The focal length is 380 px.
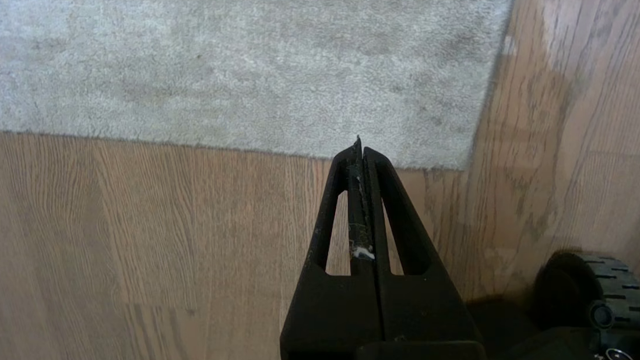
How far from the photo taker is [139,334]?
25.35 inches

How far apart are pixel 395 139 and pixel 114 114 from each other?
35.1cm

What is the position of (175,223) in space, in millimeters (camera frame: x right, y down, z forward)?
(-209, 63, 546)

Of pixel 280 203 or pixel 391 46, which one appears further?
pixel 280 203

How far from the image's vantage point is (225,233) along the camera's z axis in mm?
548

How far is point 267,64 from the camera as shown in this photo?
438 mm

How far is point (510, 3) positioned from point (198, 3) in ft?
1.116

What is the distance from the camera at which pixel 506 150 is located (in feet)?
1.558

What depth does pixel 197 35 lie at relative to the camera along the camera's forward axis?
1.406 ft

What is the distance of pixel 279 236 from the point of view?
0.545 metres

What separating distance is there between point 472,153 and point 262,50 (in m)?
0.290

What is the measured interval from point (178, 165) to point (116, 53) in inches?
5.99

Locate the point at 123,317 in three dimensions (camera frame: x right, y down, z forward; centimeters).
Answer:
(-32.8, 23.1, 63.3)

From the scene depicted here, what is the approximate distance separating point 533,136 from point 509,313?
0.249 meters

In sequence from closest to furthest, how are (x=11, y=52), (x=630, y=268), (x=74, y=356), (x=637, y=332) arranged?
(x=637, y=332) < (x=11, y=52) < (x=630, y=268) < (x=74, y=356)

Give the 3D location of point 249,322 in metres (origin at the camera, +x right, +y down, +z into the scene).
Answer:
(-0.116, 0.233, 0.614)

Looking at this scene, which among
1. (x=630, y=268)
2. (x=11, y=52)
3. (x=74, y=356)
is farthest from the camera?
(x=74, y=356)

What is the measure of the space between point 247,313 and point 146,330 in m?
0.183

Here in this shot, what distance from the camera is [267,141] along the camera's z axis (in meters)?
0.475

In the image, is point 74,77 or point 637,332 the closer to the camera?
point 637,332

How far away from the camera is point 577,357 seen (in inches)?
13.33

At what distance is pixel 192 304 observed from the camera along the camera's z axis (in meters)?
0.607

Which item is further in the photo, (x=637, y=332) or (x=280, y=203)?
(x=280, y=203)
